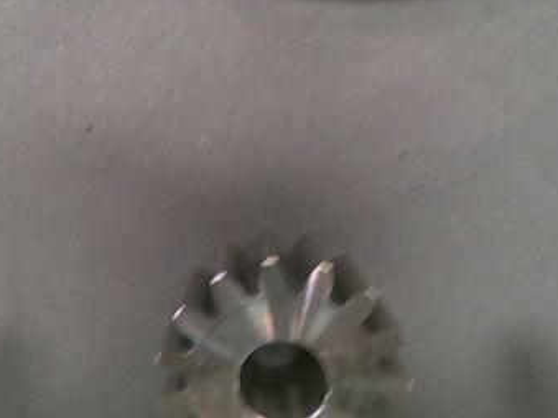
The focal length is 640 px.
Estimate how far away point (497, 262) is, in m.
0.12
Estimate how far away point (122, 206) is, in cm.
12.5
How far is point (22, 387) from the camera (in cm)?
13.3
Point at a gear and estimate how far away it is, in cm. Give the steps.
Pixel: (277, 359)
Opposite edges: (172, 410), (396, 333)
Apparent size = sqrt((396 - 172)^2 + (410 - 333)^2) = 237 px
True size ≈ 4.0 cm
Distance = focal length * true size / apparent size = 640 * 4.0 / 237 = 10.8 cm
